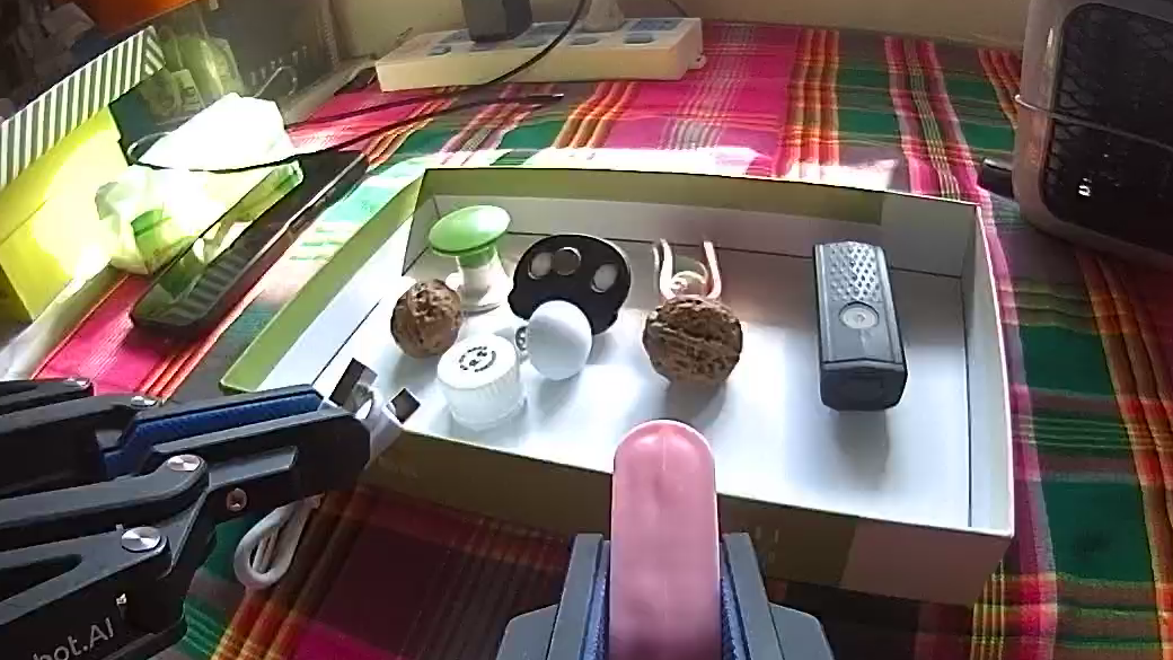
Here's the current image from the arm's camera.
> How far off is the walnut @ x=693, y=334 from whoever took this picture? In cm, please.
21.4 centimeters.
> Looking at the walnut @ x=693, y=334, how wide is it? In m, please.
0.031 meters.
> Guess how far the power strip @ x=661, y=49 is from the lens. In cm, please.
42.3 centimeters.
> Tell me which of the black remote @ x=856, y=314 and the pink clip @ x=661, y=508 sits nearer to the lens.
The pink clip.
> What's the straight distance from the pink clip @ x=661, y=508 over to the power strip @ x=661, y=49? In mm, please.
393 millimeters.
